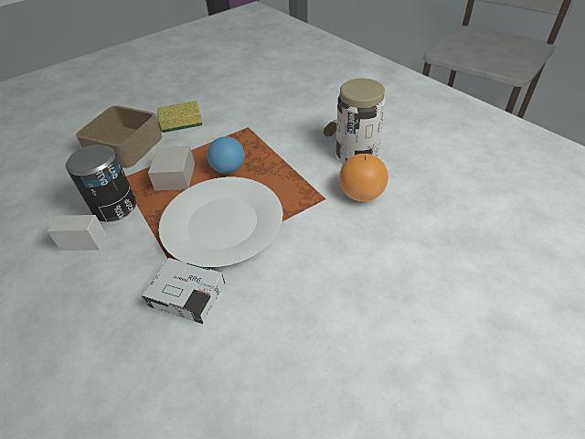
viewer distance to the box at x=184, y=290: 546 mm
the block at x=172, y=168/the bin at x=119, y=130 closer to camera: The block
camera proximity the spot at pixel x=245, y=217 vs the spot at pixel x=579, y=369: The spot at pixel x=579, y=369
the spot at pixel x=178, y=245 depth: 622 mm
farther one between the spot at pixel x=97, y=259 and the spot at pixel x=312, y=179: The spot at pixel x=312, y=179
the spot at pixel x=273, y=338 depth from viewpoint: 521 mm
